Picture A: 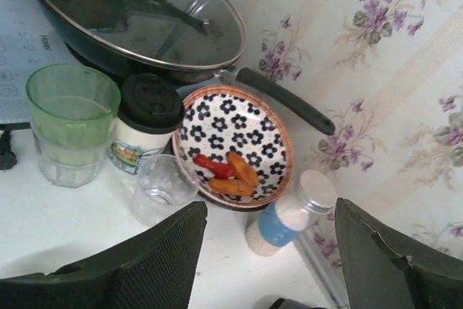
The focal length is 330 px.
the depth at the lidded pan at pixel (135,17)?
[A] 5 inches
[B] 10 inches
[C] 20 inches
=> C
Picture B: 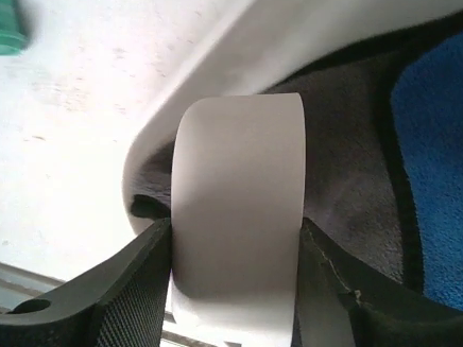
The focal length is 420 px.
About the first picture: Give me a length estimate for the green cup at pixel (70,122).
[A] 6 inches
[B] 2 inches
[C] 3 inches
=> A
